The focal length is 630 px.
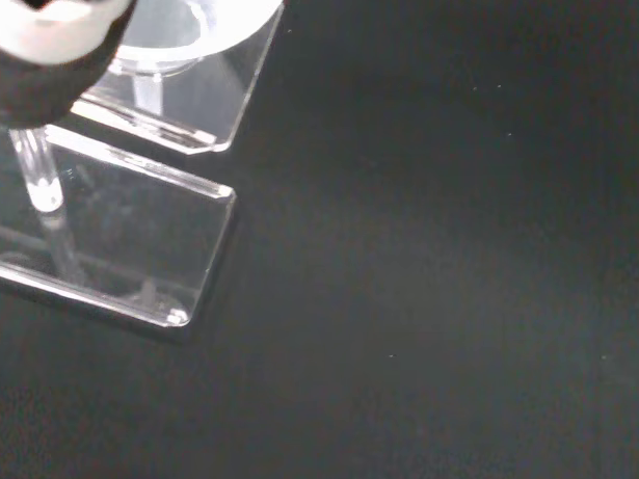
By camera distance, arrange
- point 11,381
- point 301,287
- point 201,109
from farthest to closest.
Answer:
point 301,287, point 11,381, point 201,109

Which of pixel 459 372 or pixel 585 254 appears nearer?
pixel 459 372

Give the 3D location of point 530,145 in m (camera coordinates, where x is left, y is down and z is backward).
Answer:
(-0.159, -0.071, -0.480)

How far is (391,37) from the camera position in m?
0.491

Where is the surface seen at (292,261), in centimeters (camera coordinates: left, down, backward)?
(1.7, 1.4, -39.4)

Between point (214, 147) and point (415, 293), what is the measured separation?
0.226 meters

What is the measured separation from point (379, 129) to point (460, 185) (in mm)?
70

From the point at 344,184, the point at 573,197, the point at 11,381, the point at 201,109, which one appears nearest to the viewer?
the point at 201,109

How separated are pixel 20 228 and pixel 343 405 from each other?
0.209m

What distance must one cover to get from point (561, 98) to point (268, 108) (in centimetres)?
24.0

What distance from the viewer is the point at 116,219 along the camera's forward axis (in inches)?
14.81

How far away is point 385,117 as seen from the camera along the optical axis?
1.502 feet

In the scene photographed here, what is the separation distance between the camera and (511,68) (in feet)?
1.671

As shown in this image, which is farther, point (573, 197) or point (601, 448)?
point (573, 197)

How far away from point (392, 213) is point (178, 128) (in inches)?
9.27

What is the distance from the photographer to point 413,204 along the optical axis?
43.3 cm

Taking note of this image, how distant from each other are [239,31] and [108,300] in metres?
0.216

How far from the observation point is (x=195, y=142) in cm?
21.2

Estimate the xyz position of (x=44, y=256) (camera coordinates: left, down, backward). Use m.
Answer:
(0.154, 0.009, -0.358)

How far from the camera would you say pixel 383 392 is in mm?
373

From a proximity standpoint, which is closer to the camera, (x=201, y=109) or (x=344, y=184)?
(x=201, y=109)

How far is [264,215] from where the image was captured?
40.2cm

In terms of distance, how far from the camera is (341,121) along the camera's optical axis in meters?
0.447
